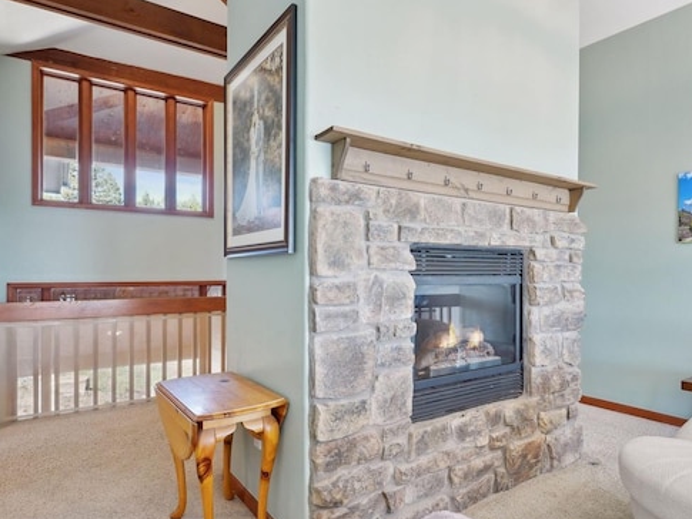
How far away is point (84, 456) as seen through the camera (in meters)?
2.96

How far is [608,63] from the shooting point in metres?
3.77

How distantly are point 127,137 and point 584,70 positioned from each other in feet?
16.3

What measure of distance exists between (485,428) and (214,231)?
4.64 m

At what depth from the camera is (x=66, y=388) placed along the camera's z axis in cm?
413

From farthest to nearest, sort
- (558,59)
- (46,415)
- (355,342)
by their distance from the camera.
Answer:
(46,415) → (558,59) → (355,342)

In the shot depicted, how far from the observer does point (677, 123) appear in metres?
3.33

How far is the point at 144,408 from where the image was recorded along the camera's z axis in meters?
3.95

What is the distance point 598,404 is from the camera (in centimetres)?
377

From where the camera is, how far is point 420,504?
6.63 feet

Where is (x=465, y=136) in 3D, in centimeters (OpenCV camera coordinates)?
(62, -64, 228)

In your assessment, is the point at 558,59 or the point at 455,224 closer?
the point at 455,224

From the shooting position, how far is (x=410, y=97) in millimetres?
2094

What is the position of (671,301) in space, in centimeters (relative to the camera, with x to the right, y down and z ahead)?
(259, 33, 332)

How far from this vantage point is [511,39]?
7.98ft

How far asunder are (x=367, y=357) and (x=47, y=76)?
5.24 m

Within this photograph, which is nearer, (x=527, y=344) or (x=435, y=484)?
(x=435, y=484)

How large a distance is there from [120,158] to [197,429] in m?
4.67

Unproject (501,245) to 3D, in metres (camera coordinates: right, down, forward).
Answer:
(0.85, -0.07, 2.37)

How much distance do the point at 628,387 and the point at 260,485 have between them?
3.21 metres

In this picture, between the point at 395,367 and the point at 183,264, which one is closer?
the point at 395,367

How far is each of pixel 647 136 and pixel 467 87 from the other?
2.24 metres

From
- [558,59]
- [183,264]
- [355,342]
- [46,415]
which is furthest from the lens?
[183,264]
